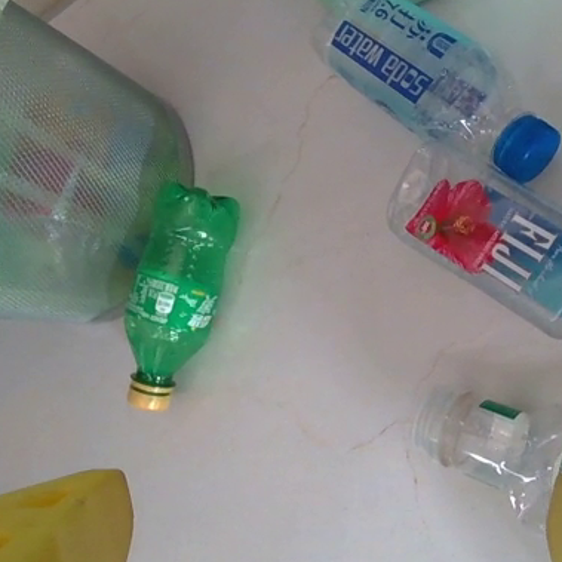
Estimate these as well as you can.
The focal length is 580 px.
In a left-right flipped copy of this picture, which side would the blue-capped bottle located at (417, 63) be on relative to the Fiji bottle located at (513, 248), right or left?
Answer:
Right.
If a wiper moved leftward across the whole photo, which would it pass later, the Fiji bottle located at (513, 248) or the blue-capped bottle located at (417, 63)?
Answer:
The blue-capped bottle.
